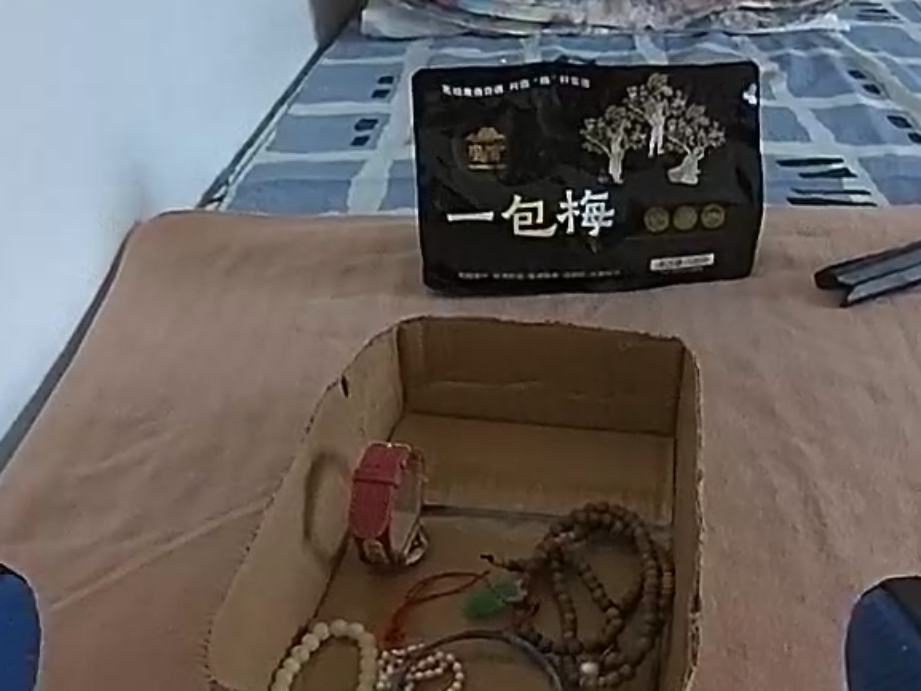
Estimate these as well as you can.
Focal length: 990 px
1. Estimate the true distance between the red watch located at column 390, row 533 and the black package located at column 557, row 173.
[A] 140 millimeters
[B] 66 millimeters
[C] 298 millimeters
[C] 298 millimeters
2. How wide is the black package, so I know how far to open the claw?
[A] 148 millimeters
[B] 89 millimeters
[A] 148 millimeters
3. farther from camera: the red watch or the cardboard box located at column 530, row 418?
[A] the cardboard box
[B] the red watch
[A] the cardboard box
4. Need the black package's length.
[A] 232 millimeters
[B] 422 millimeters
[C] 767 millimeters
[A] 232 millimeters
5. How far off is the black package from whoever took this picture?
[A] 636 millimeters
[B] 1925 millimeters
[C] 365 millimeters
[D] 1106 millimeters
[A] 636 millimeters
